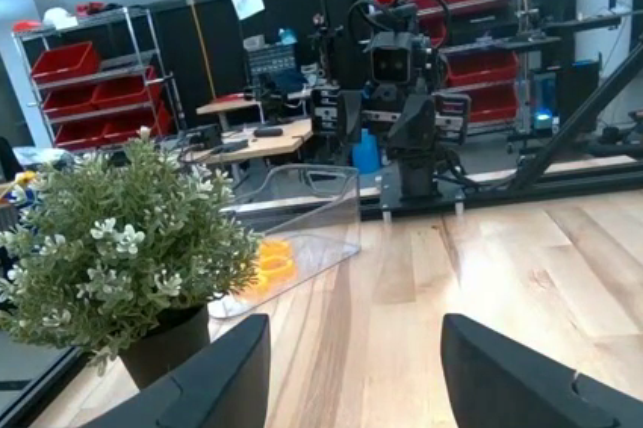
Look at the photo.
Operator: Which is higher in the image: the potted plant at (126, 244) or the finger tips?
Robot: The potted plant at (126, 244)
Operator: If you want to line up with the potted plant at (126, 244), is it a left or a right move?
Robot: left
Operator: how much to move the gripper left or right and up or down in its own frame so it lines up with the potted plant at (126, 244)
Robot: 13.1 cm to the left; 4.6 cm down
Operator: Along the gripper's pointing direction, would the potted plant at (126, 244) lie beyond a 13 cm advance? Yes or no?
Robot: Yes
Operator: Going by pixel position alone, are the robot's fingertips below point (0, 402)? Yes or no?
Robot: No
